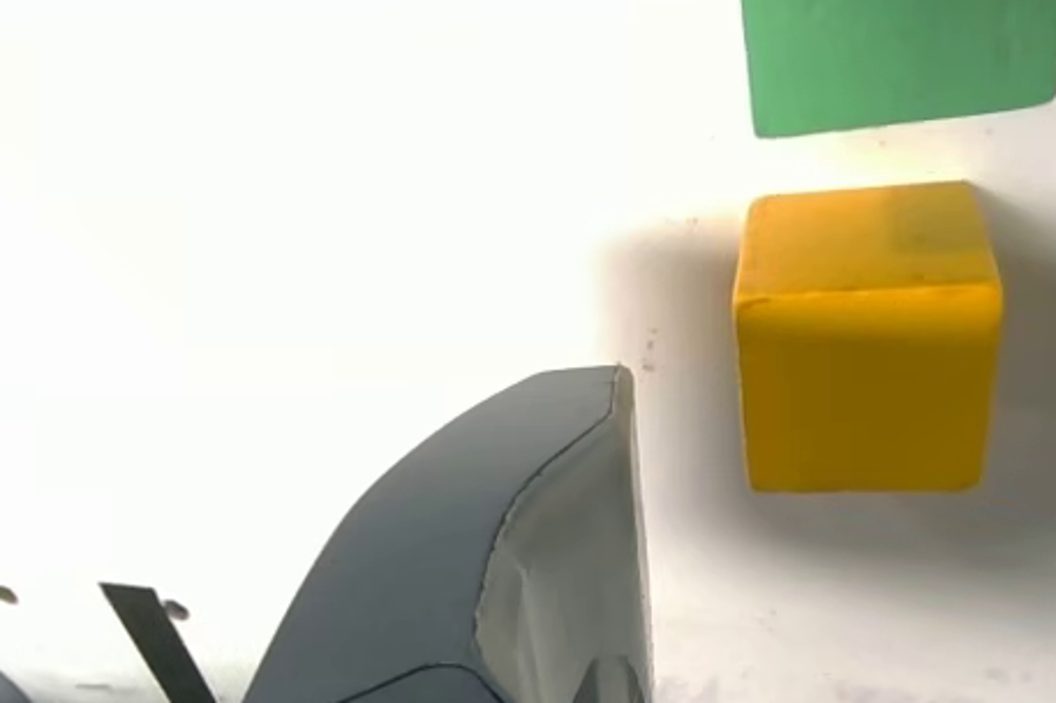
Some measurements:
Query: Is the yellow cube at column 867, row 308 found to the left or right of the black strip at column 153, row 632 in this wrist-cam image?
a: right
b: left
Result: a
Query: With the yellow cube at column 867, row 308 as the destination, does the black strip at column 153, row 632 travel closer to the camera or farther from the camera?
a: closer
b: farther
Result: a
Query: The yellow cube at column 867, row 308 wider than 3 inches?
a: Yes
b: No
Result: b
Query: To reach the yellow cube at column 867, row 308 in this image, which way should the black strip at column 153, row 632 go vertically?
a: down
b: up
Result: b
